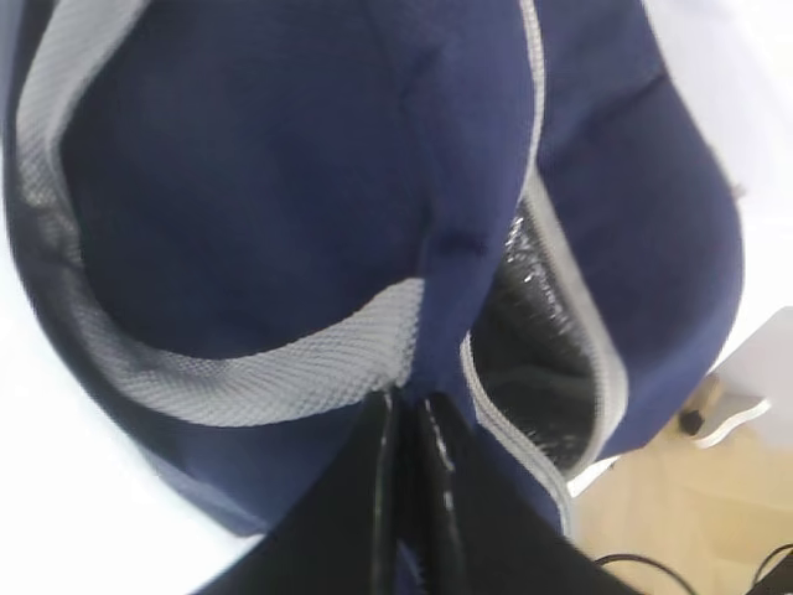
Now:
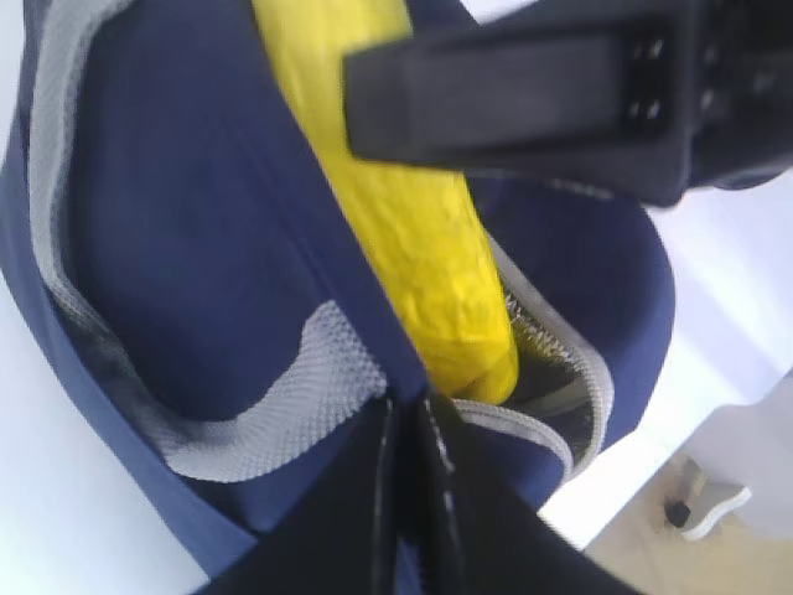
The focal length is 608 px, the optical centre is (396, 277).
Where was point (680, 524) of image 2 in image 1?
[693, 432]
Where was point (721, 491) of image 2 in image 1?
[738, 403]
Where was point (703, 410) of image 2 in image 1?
[768, 312]
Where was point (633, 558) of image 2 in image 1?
[643, 461]
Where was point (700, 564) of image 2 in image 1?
[709, 471]
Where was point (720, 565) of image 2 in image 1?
[728, 473]
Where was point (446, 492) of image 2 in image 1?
on the gripper
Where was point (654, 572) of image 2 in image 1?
[663, 475]
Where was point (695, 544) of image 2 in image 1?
[706, 451]
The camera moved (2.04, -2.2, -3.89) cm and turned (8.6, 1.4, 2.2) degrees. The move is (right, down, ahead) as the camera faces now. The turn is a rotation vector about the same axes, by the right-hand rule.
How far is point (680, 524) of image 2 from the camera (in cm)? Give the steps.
Same point in image 1: (693, 432)
Lens distortion: small
Without the rotation = (693, 432) rotated by (-8.6, -1.4, -2.2) degrees = (697, 519)
Parallax in x = 697 − 680 = 17 px
Pixels from centre = 697 − 396 = 301 px
Depth = (focal length × move right − pixels from centre × move ahead) ÷ parallax = (608 × 2.04 − 301 × (-3.89)) ÷ 17 = (1240.32 − (-1170.89)) ÷ 17 = 2411.21 ÷ 17 = 141.8 cm
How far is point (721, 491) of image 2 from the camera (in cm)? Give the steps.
Same point in image 1: (738, 403)
Lens distortion: small
Without the rotation = (738, 403) rotated by (-8.6, -1.4, -2.2) degrees = (739, 486)
Parallax in x = 739 − 721 = 18 px
Pixels from centre = 739 − 396 = 343 px
Depth = (focal length × move right − pixels from centre × move ahead) ÷ parallax = (608 × 2.04 − 343 × (-3.89)) ÷ 18 = (1240.32 − (-1334.27)) ÷ 18 = 2574.59 ÷ 18 = 143.0 cm
